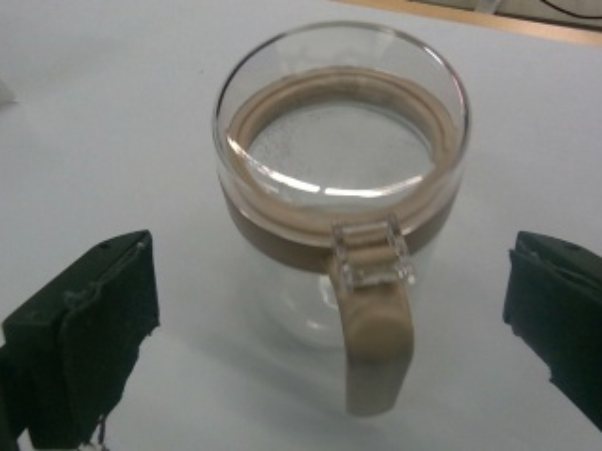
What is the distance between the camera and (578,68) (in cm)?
28.3

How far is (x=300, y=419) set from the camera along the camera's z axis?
0.567 feet

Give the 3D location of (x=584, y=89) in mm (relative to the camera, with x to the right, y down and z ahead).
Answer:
(187, -90, 271)

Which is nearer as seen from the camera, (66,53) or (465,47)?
(465,47)

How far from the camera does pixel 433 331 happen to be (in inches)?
7.48

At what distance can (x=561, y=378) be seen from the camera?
78mm

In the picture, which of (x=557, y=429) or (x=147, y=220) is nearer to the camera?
(x=557, y=429)

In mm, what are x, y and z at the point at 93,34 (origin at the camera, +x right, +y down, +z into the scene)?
(-186, -171, 360)

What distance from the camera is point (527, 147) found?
0.25 metres

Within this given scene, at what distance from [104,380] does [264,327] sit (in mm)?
128

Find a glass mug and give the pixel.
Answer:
(339,188)

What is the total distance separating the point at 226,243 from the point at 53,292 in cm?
15.8

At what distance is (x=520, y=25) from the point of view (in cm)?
32.3

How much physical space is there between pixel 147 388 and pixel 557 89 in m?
0.30

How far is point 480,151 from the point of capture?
0.25 meters

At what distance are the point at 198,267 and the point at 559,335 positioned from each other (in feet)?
0.57

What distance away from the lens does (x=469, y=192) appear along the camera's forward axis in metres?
0.23

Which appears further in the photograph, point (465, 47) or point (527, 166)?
point (465, 47)
